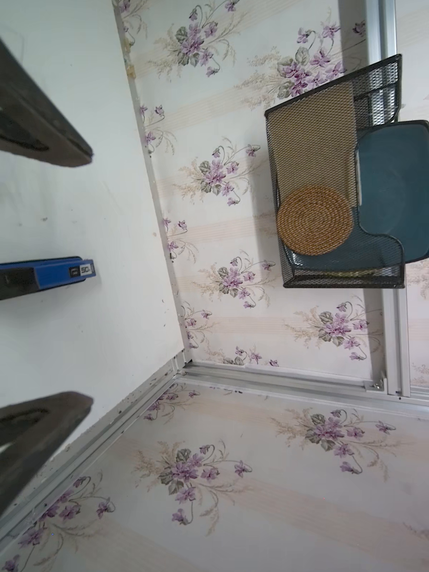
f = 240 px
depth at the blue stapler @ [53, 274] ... 27.2cm
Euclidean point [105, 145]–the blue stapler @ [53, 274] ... 25.1cm
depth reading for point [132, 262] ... 43.3cm
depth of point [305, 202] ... 34.0cm
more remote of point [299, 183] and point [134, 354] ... point [134, 354]
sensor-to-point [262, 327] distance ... 53.0cm
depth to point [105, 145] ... 39.1cm
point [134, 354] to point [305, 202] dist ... 36.2cm
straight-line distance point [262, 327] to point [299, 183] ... 30.6cm
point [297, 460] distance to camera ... 37.9cm
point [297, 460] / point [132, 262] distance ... 40.5cm
